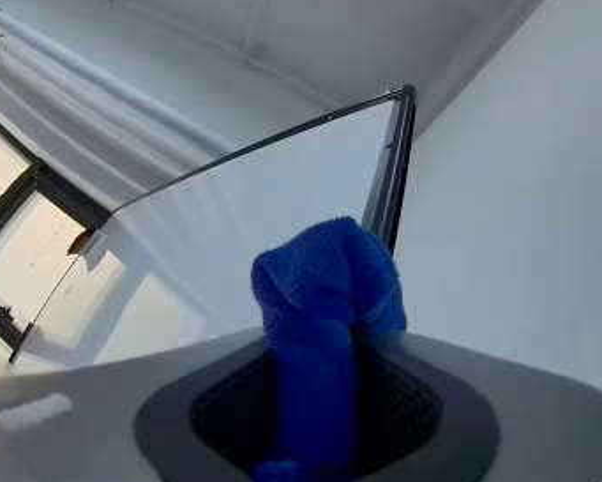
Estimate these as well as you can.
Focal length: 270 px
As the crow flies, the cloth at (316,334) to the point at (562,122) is 661 mm.
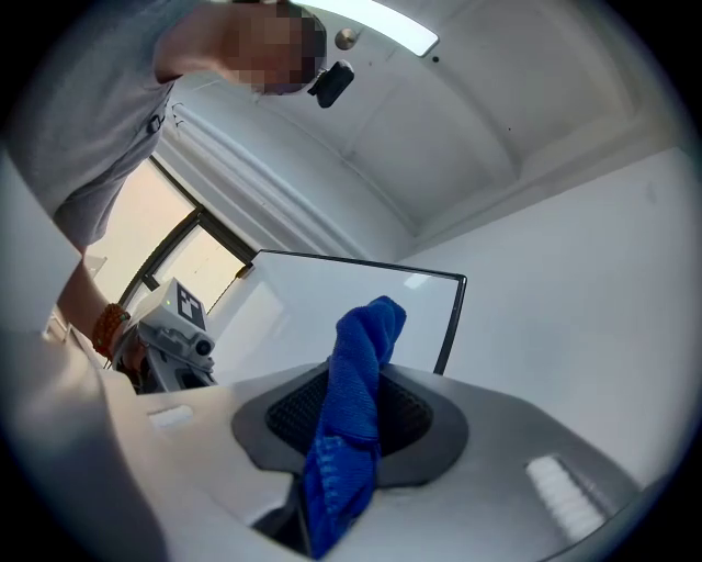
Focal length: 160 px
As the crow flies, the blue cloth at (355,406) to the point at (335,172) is 2106 mm.
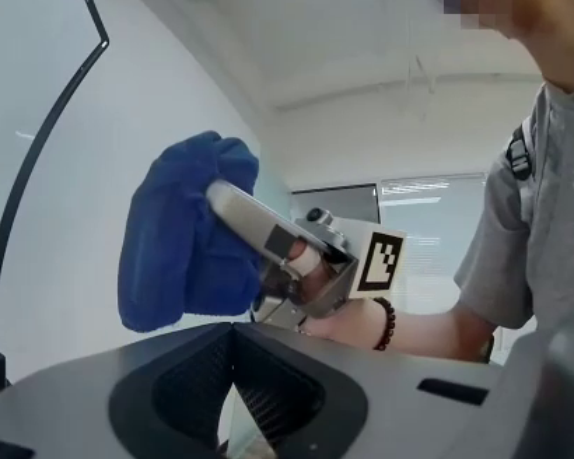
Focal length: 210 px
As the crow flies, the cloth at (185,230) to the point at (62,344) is 714 mm.
